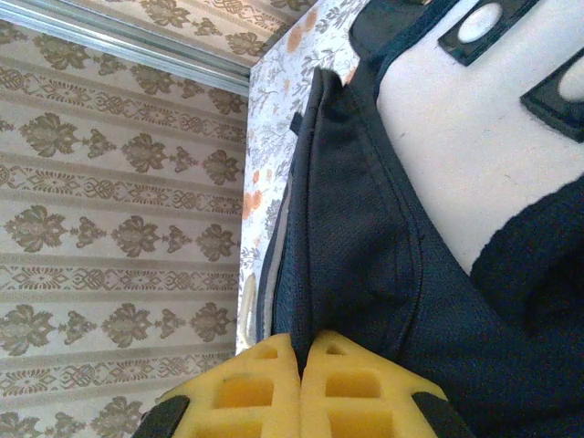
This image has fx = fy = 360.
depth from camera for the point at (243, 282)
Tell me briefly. Roughly 577 mm.
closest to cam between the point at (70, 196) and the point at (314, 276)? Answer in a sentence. The nearer one is the point at (314, 276).
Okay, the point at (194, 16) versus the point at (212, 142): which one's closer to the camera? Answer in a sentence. The nearer one is the point at (194, 16).
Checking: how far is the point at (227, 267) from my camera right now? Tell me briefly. Roughly 659 mm from the viewpoint.
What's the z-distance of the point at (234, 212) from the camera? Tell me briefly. Close to 678 mm.
